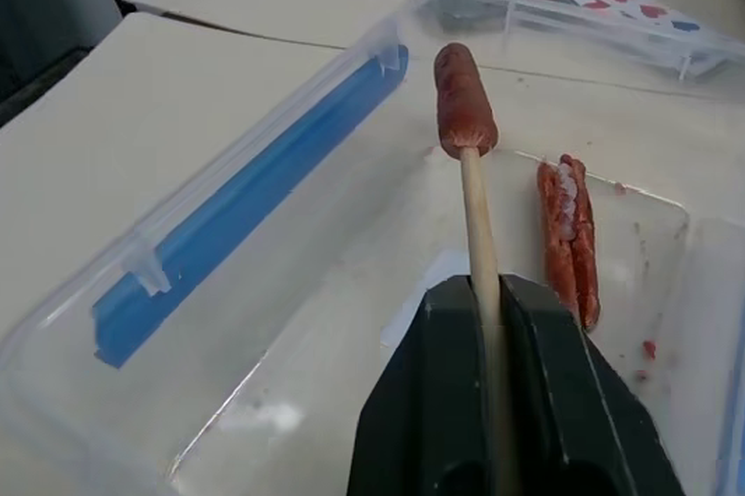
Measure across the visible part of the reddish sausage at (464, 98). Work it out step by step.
Physical span ≈ 1.5 cm
Endpoints: (436, 106), (485, 94)
Span in pixels = √((485 - 436)² + (106 - 94)²) = 50 px
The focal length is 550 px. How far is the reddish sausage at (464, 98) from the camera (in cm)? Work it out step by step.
Depth = focal length · physical span / span in pixels = 550 · 1.5 / 50 = 16.5 cm
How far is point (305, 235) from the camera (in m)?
0.208
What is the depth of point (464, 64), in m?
0.179
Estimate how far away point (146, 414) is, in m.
0.164
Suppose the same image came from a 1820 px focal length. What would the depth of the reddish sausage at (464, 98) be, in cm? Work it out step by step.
Depth = focal length · physical span / span in pixels = 1820 · 1.5 / 50 = 54.6 cm
